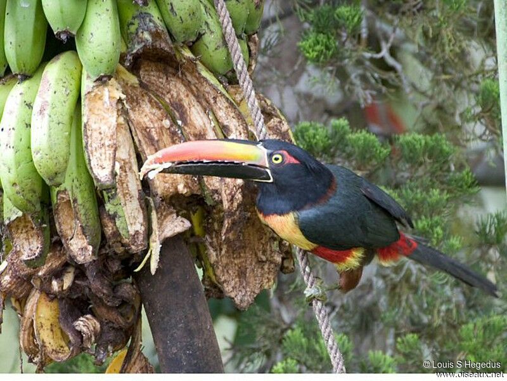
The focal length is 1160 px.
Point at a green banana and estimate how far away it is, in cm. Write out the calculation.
Pixel: (77, 203)
Endpoints: (76, 106), (80, 263)
Apparent span = sqrt((80 - 76)**2 + (263 - 106)**2) = 157 px
Physical span ~ 14.8 cm
Distance = focal length * physical span / apparent span = 1160 * 14.8 / 157 = 109.4 cm
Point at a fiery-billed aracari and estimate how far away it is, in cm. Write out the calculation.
Pixel: (313, 206)
Endpoints: (161, 150), (495, 287)
Apparent span = sqrt((495 - 161)**2 + (287 - 150)**2) = 361 px
Physical span ~ 41.2 cm
Distance = focal length * physical span / apparent span = 1160 * 41.2 / 361 = 132.4 cm
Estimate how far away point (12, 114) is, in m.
1.11
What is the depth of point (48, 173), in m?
1.06
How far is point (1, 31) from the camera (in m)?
1.14
